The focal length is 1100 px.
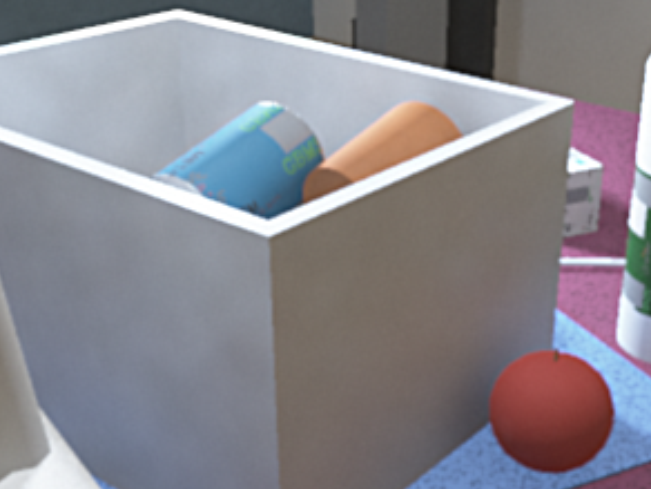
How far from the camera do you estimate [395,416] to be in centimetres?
67.9

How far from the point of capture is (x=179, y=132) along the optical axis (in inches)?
39.87

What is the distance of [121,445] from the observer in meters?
0.701

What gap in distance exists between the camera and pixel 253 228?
55.2 centimetres

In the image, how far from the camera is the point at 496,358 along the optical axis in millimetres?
760

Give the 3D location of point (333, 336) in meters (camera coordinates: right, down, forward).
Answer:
(0.005, 0.050, 0.607)

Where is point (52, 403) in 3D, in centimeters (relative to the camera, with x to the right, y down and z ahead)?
(-17.7, 10.4, 74.1)

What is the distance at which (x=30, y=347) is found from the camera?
2.415 ft

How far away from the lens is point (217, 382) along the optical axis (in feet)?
2.009

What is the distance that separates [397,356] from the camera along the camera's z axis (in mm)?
662

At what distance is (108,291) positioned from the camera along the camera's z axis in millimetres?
654
